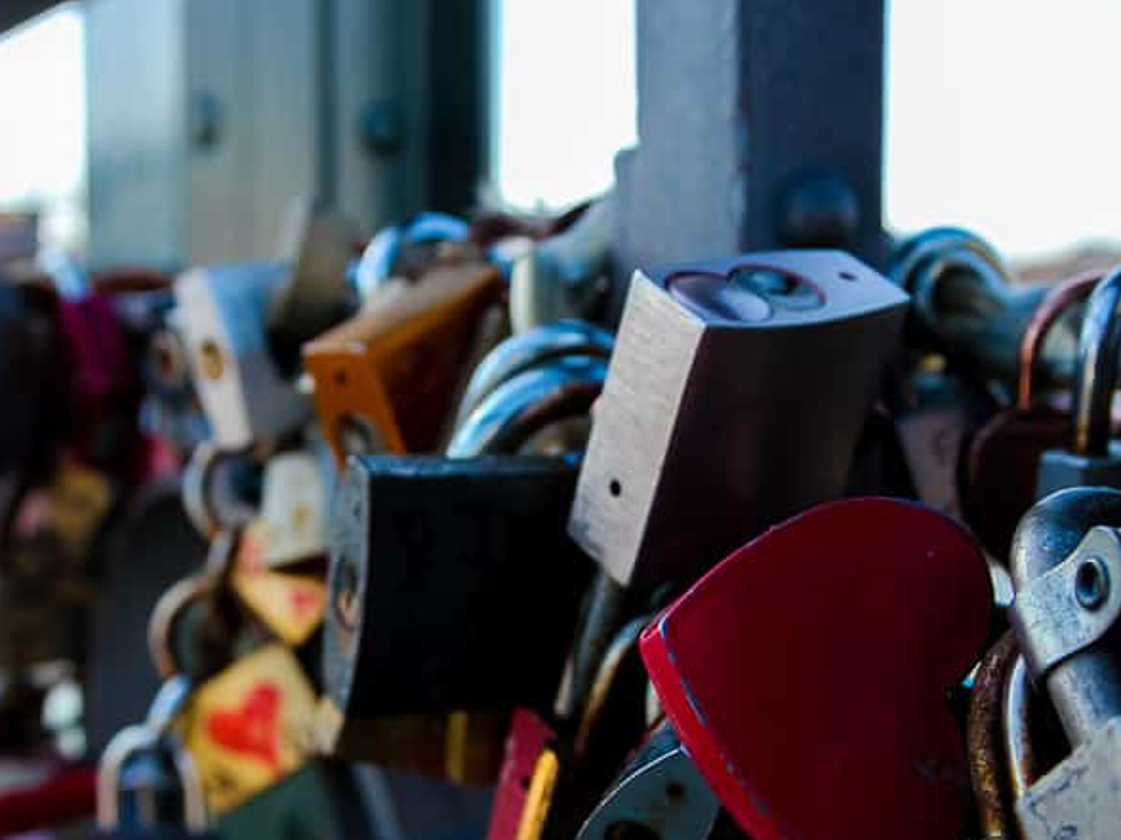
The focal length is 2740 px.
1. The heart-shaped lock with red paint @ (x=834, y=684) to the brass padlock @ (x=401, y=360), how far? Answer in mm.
132 mm
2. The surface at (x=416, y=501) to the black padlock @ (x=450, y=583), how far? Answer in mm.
14 mm
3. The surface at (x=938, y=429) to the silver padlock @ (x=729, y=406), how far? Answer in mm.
73 mm
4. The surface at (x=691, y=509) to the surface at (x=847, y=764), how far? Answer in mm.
54 mm
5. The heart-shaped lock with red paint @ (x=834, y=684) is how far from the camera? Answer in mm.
333 mm
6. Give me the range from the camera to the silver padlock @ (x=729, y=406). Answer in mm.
364 mm
